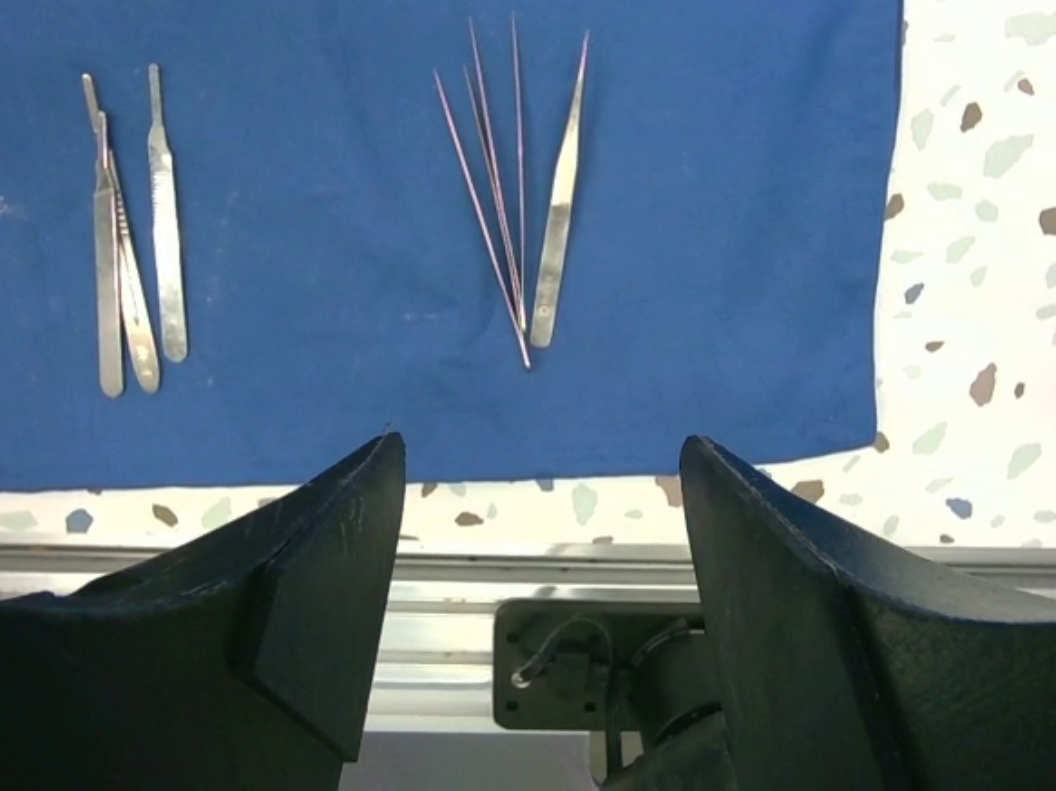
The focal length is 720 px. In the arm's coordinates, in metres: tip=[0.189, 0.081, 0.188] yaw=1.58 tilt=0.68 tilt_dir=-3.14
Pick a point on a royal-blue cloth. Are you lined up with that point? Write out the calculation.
Royal-blue cloth: pixel (346, 315)
Spot straight below the gripper: (545, 333)
Offset right in the picture: about -0.089 m
Offset up in the picture: about 0.008 m
Picture right, in the arm's axes = (cos(yaw), sin(yaw)) = (cos(1.58), sin(1.58)) = (-0.009, 1.000)
Picture up, in the arm's axes = (-sin(yaw), cos(yaw)) = (-1.000, -0.009)
Move = offset right * picture right + offset up * picture up = -0.089 * (-0.009, 1.000) + 0.008 * (-1.000, -0.009) = (-0.007, -0.089) m
Target = tip + move = (0.189, 0.081) + (-0.007, -0.089) = (0.182, -0.008) m
Length of the move = sqrt((-0.007)^2 + (-0.089)^2) = 0.089 m
Lined up (within 0.02 m)? 0.089 >= 0.02, so no
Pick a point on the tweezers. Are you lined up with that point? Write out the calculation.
Tweezers: pixel (118, 274)
Spot straight below the gripper: (545, 333)
Offset right in the picture: about -0.188 m
Offset up in the picture: about 0.028 m
Picture right, in the arm's axes = (cos(yaw), sin(yaw)) = (cos(1.58), sin(1.58)) = (-0.009, 1.000)
Picture up, in the arm's axes = (-sin(yaw), cos(yaw)) = (-1.000, -0.009)
Move = offset right * picture right + offset up * picture up = -0.188 * (-0.009, 1.000) + 0.028 * (-1.000, -0.009) = (-0.026, -0.188) m
Target = tip + move = (0.189, 0.081) + (-0.026, -0.188) = (0.163, -0.107) m
Length of the move = sqrt((-0.026)^2 + (-0.188)^2) = 0.190 m
Lined up (within 0.02 m)? 0.190 >= 0.02, so no
